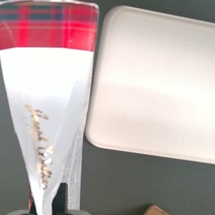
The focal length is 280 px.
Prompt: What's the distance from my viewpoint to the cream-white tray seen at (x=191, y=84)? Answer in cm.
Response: 56.4 cm.

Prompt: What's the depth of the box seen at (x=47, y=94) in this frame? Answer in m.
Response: 0.122 m.

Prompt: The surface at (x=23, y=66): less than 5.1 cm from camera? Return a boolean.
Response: False

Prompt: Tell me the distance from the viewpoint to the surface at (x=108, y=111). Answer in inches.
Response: 21.3 in.

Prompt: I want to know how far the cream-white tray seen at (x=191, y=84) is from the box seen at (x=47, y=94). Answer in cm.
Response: 48.1 cm.

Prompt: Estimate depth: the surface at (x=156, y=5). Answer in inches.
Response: 20.7 in.

